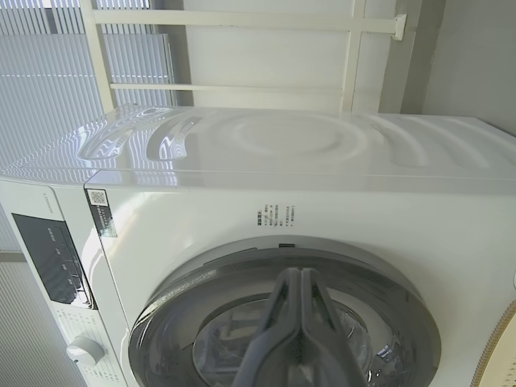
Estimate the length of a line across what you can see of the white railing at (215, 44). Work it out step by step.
Real size ≈ 79.1 cm
Edges: (88, 44), (359, 44)
Apparent size = 359 - 88 = 271 px
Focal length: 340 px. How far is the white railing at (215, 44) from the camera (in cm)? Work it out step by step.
Distance from the camera = focal length · real size / apparent size = 340 · 79.1 / 271 = 99.2 cm
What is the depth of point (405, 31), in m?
1.019
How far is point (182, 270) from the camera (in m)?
0.440
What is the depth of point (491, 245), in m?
0.443
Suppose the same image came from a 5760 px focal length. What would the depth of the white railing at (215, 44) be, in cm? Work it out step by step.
Distance from the camera = focal length · real size / apparent size = 5760 · 79.1 / 271 = 1681.2 cm
